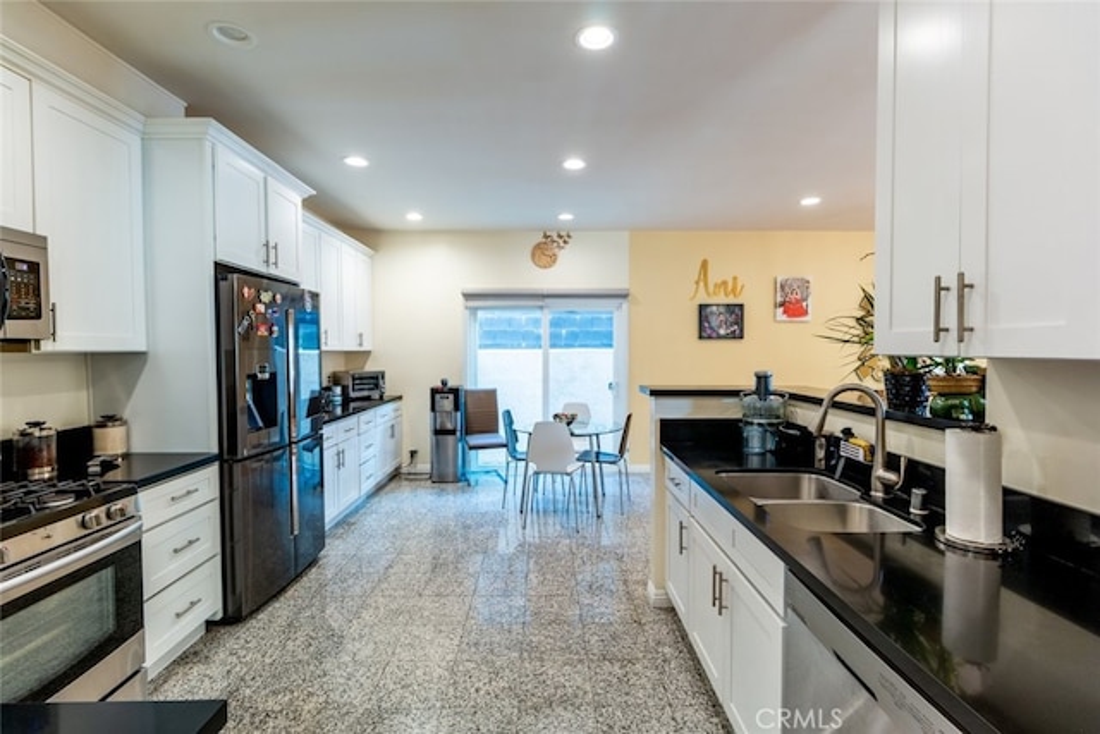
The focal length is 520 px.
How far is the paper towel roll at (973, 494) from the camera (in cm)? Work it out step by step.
Edge pixels: (973, 428), (973, 545)
Actual size ≈ 27.8 cm
Size in pixels = 545 - 428 = 117 px
Distance from the camera = focal length · actual size / size in pixels = 520 · 27.8 / 117 = 123.6 cm
